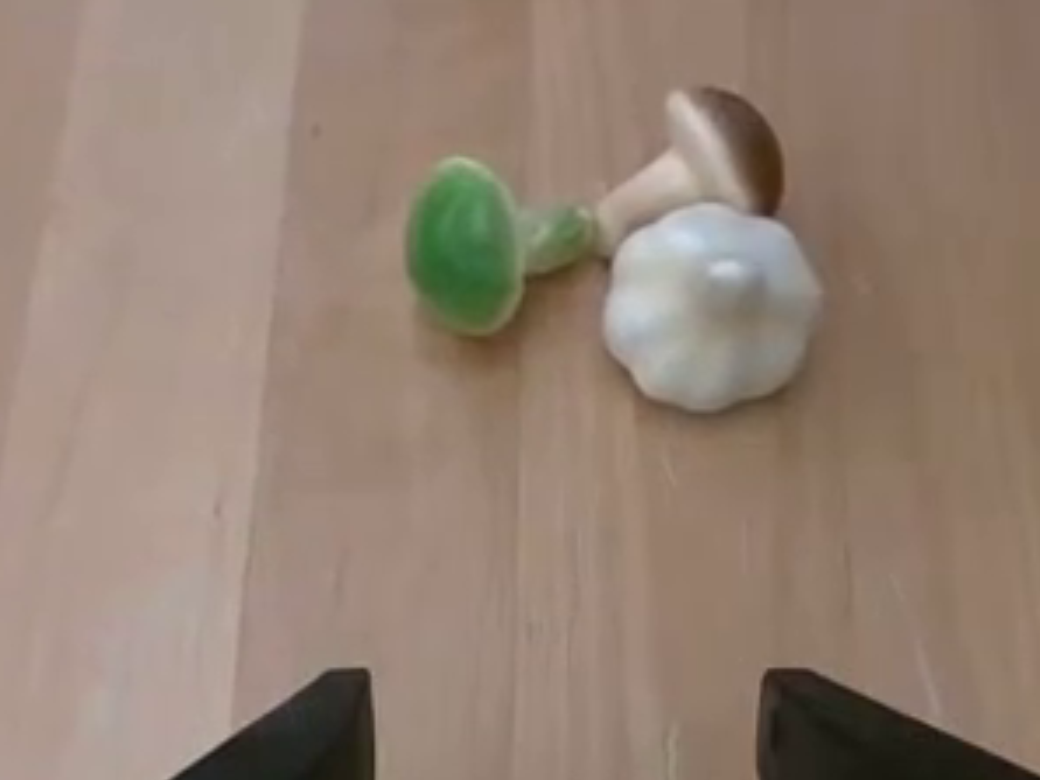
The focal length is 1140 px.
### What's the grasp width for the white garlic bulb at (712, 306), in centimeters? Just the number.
3.5

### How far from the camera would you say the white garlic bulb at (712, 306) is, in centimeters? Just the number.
18.8

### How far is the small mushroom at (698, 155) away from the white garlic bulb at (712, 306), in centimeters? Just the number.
3.2

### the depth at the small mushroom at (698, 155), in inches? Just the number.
7.9

